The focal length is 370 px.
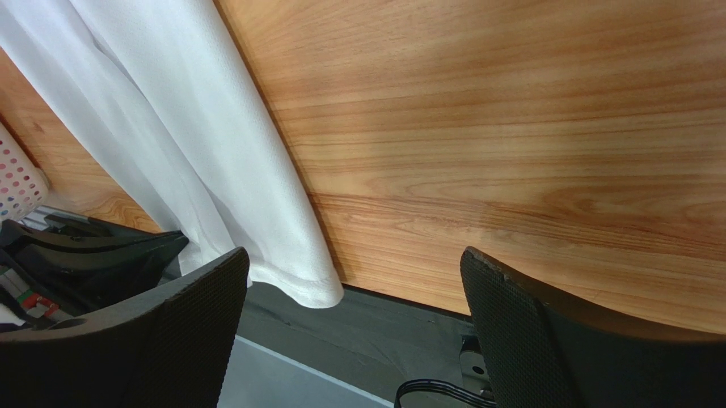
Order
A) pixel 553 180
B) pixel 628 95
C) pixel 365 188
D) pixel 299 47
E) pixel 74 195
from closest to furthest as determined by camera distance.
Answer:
pixel 628 95 < pixel 553 180 < pixel 299 47 < pixel 365 188 < pixel 74 195

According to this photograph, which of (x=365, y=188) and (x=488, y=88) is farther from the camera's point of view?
(x=365, y=188)

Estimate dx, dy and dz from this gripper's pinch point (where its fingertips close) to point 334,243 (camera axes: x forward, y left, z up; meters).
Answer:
(0.064, 0.013, -0.007)

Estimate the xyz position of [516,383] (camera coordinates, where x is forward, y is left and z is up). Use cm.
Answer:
(9.5, -4.1, -4.7)

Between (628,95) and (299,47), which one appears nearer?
(628,95)

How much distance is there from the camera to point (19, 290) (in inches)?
7.67

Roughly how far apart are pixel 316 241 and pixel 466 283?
0.315ft

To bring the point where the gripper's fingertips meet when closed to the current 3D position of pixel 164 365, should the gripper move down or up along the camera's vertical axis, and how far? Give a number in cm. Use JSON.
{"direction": "down", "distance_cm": 2.0}

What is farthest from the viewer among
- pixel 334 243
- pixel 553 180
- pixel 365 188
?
pixel 334 243

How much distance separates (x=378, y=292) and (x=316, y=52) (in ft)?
0.458

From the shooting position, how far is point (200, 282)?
101 mm

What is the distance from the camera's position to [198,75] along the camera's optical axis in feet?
0.584

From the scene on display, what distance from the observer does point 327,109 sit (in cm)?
15.9

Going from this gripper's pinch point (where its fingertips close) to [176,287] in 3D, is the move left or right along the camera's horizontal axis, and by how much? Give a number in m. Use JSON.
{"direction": "left", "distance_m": 0.048}

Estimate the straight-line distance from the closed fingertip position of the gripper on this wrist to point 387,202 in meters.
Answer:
0.032

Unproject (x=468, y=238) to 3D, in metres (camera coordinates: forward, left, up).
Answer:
(0.159, -0.048, -0.015)

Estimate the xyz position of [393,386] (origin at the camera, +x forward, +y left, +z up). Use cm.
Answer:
(26.7, -2.6, -13.5)

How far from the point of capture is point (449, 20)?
0.113 m

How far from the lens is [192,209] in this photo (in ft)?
0.887

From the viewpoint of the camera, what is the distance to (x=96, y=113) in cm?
25.3

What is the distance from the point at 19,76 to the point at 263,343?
1.055 ft

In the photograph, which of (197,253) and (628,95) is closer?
(628,95)

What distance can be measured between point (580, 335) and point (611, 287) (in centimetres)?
8.9

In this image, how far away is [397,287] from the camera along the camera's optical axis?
206 millimetres

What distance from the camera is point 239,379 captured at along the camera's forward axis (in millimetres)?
500

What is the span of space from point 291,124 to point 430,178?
72mm
